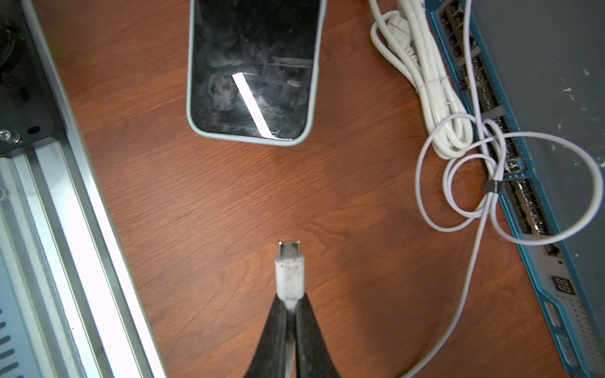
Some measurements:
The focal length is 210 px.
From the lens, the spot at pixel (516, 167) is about 22.5 cm away.
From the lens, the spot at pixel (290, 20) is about 11.1 cm away.
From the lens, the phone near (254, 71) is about 11.5 cm away.
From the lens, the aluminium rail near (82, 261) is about 19.4 cm away.
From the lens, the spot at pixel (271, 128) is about 11.6 cm away.
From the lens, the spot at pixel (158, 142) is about 21.4 cm away.
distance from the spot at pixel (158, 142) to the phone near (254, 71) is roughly 15.1 cm
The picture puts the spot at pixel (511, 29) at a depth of 22.9 cm.
